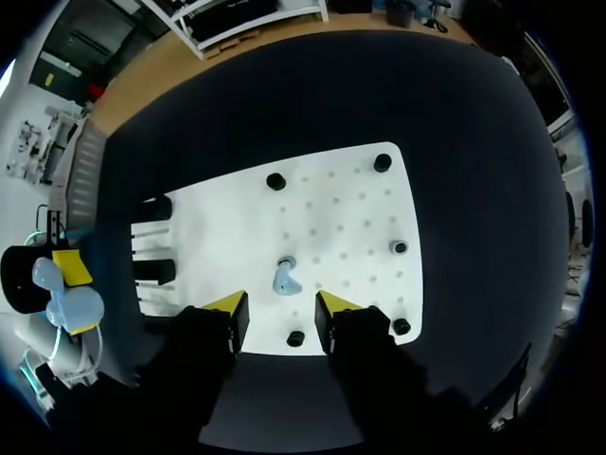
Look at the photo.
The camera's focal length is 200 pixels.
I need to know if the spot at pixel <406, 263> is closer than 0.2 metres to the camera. Yes
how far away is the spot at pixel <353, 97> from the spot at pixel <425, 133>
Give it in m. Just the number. 0.073
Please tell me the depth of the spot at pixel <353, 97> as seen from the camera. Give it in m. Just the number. 0.153
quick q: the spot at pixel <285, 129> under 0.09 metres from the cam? No
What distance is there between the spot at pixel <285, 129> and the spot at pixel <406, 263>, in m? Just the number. 0.148
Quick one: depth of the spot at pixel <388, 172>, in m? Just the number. 0.136
